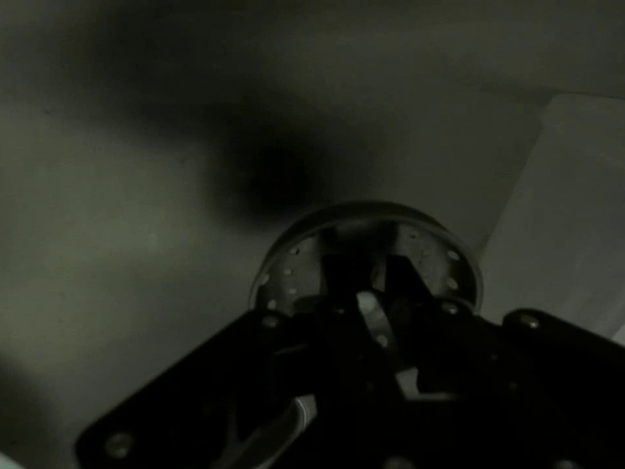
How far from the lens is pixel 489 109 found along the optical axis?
0.21m

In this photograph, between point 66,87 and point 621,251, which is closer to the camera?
point 66,87

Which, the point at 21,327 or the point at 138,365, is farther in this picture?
the point at 138,365

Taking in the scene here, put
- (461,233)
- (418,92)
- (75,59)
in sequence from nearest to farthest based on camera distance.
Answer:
(75,59) → (418,92) → (461,233)

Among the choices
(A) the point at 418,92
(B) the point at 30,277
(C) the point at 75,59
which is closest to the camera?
(C) the point at 75,59

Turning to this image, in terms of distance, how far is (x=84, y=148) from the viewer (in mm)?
154

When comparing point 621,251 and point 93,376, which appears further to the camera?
point 93,376

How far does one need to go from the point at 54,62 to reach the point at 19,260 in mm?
74

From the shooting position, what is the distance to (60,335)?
7.53 inches

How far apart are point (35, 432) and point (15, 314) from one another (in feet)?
0.24

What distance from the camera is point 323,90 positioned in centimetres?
17.7

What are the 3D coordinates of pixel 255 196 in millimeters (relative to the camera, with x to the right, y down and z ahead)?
(-23, -15, 192)

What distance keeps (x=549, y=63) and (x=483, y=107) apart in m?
0.03

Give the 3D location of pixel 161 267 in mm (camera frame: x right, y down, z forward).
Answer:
(-62, 14, 193)

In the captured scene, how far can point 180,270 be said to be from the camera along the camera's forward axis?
0.20 m

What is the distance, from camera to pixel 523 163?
0.24 m

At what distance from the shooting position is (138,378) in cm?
22.3

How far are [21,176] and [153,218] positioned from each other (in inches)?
1.84

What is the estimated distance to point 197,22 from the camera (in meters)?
0.15

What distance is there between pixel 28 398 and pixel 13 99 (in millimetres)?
135

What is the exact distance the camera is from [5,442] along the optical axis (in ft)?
0.69

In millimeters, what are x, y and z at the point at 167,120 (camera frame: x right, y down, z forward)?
(-50, -39, 160)
